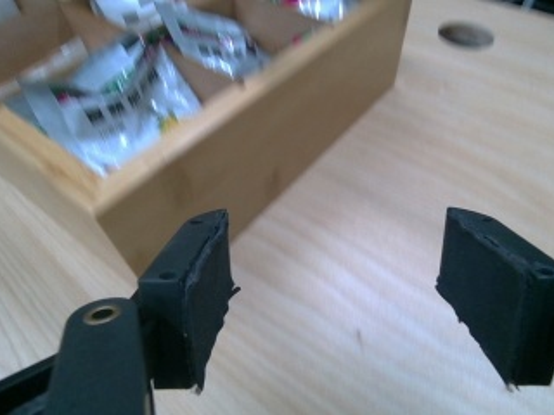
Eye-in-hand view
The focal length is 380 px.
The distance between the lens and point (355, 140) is 24.6 centimeters.
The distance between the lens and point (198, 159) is 14.9 centimeters.
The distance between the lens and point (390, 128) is 25.2 centimeters.
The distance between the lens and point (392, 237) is 19.7 centimeters.
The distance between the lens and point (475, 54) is 30.7 centimeters.
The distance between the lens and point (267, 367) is 16.0 centimeters.
